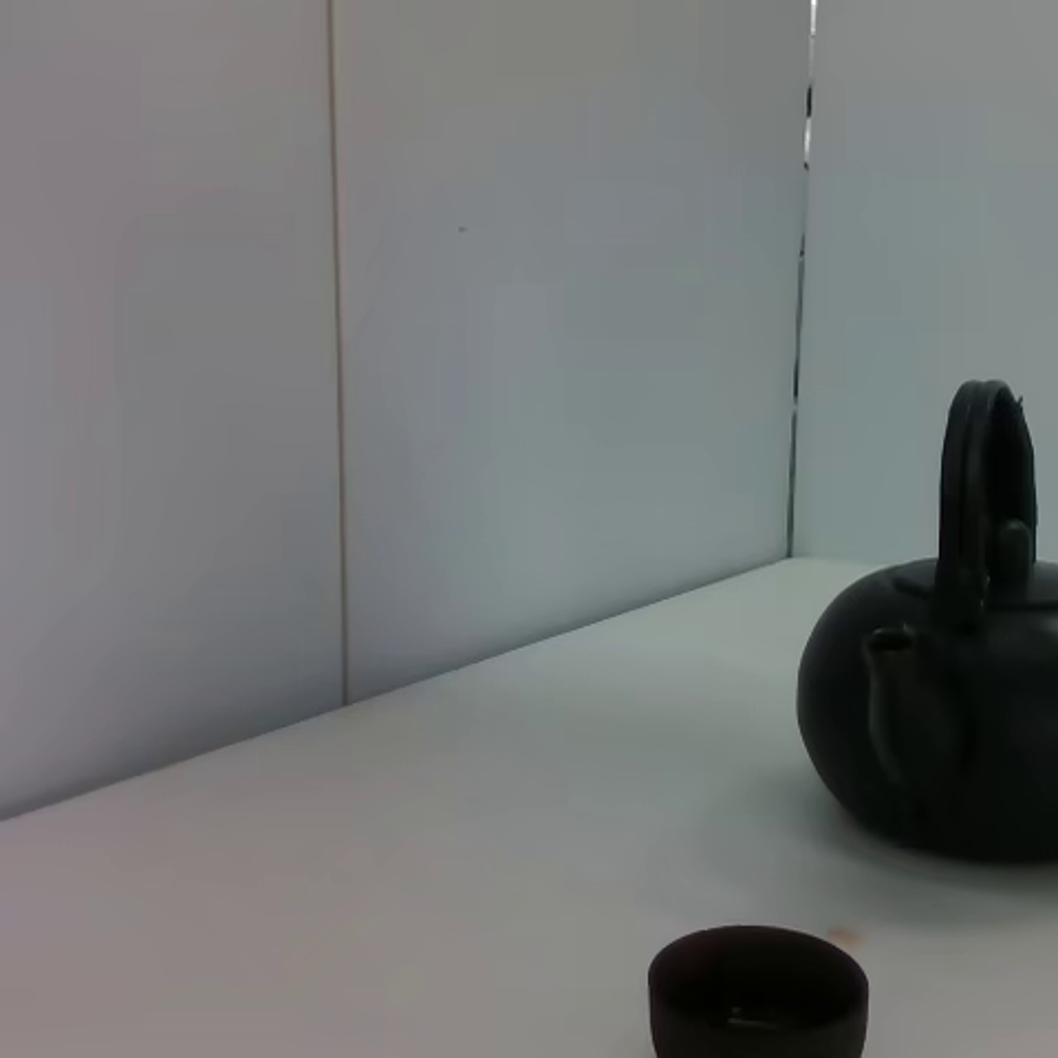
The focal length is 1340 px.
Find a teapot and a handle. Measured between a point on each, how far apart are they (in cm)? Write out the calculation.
Teapot: pixel (997, 704), depth ≈ 42.0 cm
Handle: pixel (986, 463), depth ≈ 44.0 cm
Gap across the image ≈ 7.6 cm
Depth gap = 44.0 - 42.0 = 2.0 cm
Straight-line distance = √(gap across the image² + depth gap²) = √(7.6² + 2.0²) = 7.9 cm
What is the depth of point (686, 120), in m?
0.769
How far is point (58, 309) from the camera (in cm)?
46.9
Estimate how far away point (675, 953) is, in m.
0.334
